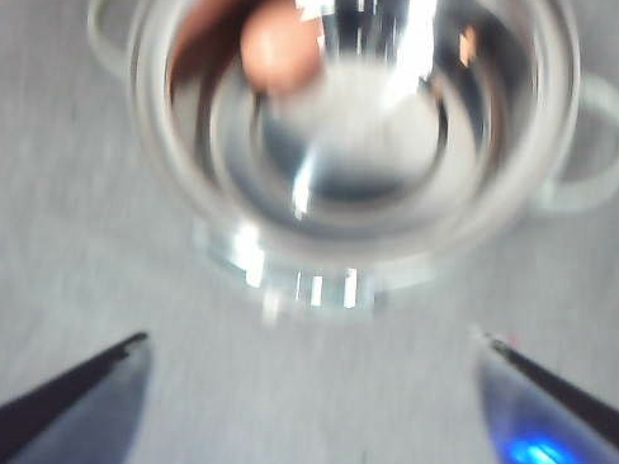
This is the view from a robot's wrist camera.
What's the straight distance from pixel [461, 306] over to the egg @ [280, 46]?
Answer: 21.6 centimetres
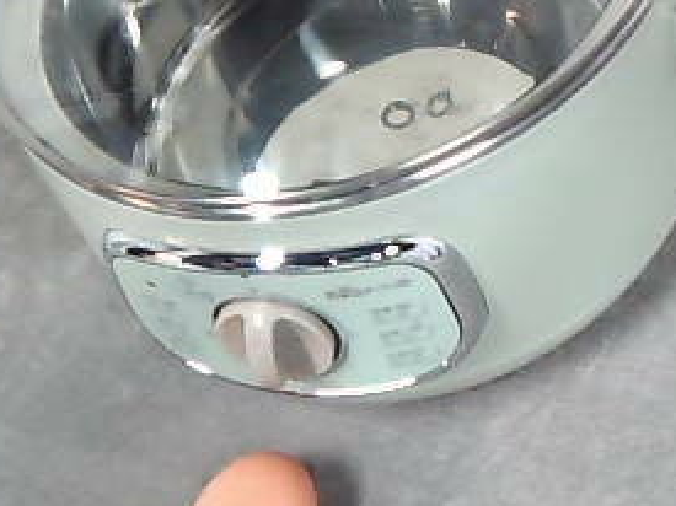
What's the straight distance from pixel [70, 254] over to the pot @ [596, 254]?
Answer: 25.1 centimetres
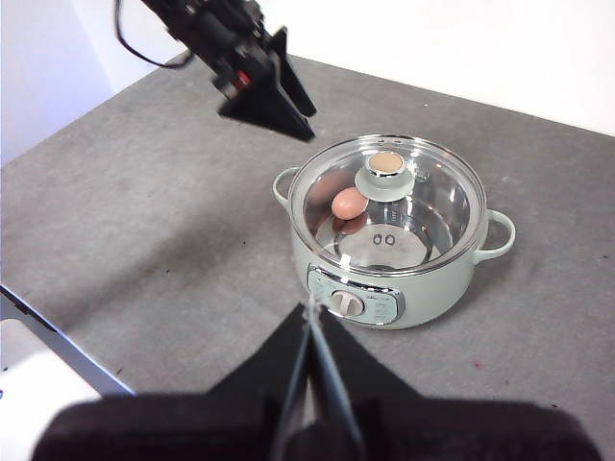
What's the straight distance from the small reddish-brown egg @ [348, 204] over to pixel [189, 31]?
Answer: 31.0 centimetres
